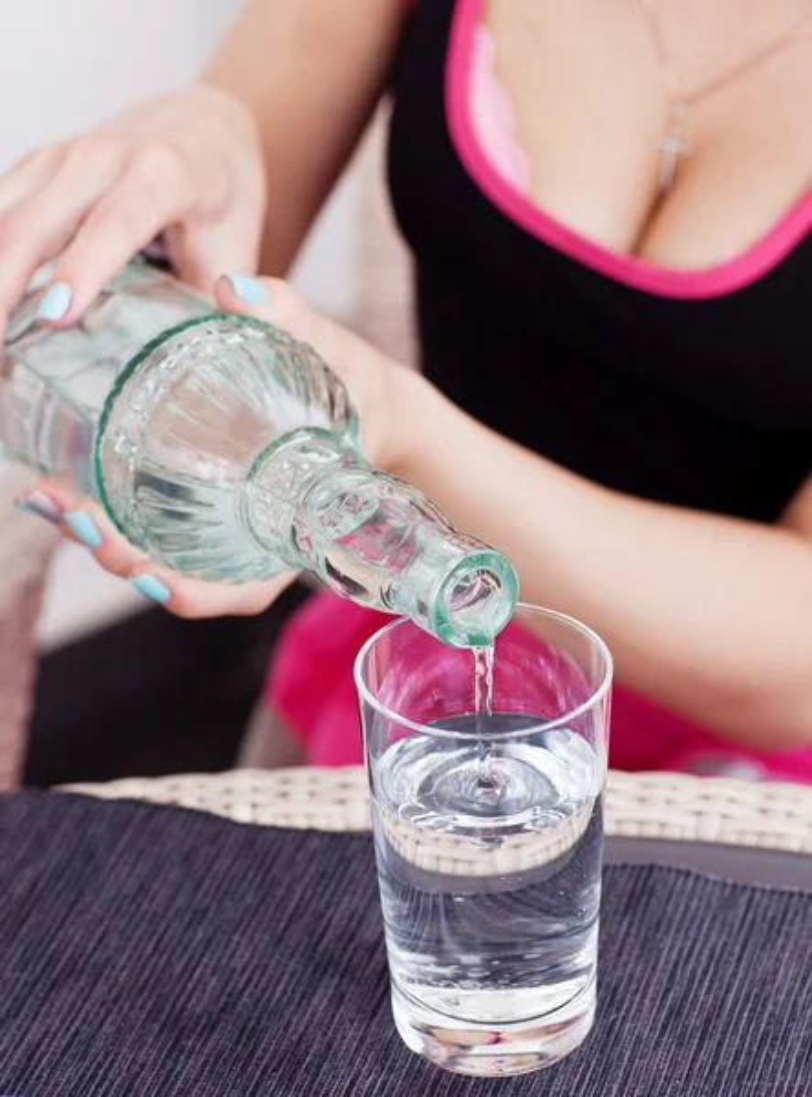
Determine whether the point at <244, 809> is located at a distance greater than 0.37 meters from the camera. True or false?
True

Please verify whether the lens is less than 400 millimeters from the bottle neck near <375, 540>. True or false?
False

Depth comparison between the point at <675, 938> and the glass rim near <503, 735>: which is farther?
point at <675, 938>

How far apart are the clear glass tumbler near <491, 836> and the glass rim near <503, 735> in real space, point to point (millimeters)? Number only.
40

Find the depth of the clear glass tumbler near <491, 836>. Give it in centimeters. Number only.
62.7

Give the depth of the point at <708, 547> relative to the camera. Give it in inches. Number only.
36.6

